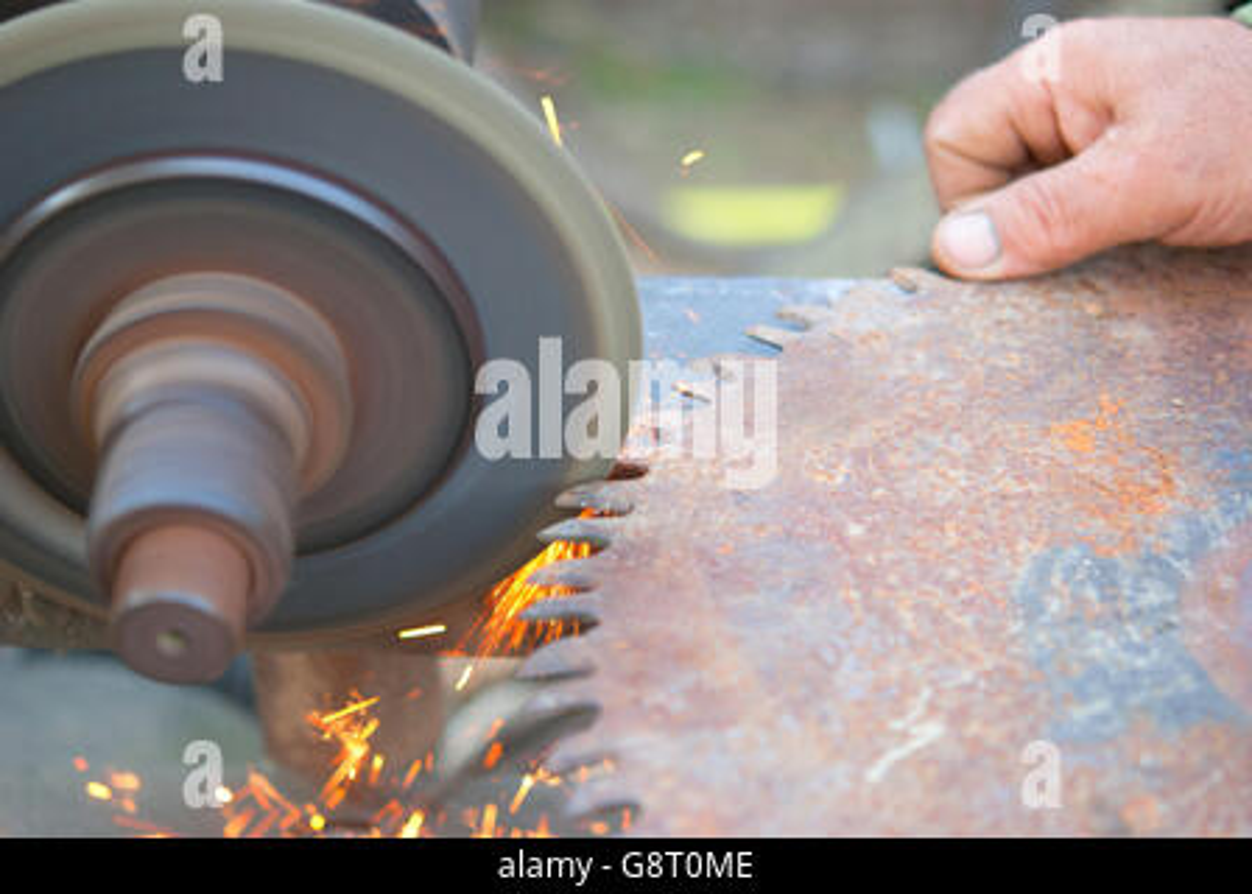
Operator: What is the longest measurement of the saw tooth @ <565, 610>? [metres] Digits only.
Robot: 0.021
Operator: What's the range from the camera to the saw tooth @ <565, 610>? [metres] Digits only.
Robot: 0.520
